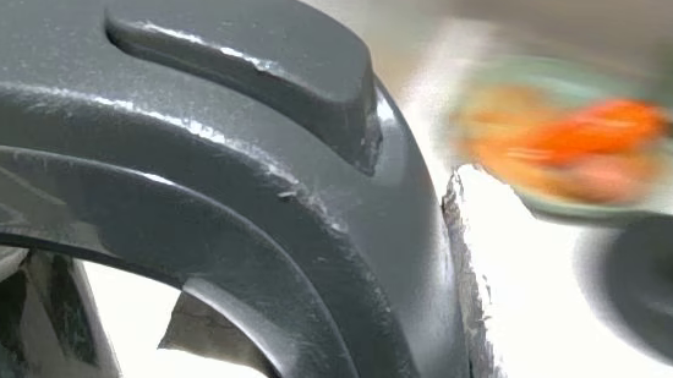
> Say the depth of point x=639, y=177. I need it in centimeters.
I'd say 65.3 cm.
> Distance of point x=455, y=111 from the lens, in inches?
27.2 in, roughly.
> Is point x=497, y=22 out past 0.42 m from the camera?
yes
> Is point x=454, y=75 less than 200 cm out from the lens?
yes
